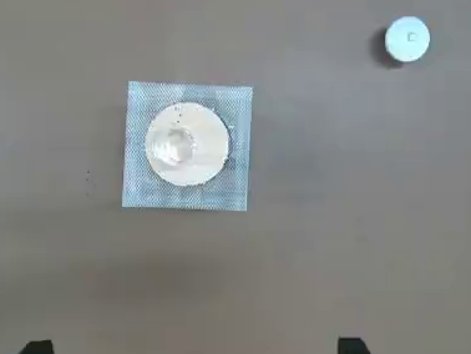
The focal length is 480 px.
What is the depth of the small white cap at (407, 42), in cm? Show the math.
True size ≈ 5.2 cm
Endpoints: (407, 16), (407, 61)
Size in pixels = 61 - 16 = 45 px
Depth = focal length · true size / size in pixels = 480 · 5.2 / 45 = 55.5 cm
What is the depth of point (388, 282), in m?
0.608
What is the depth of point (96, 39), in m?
0.600
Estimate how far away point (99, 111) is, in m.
0.606
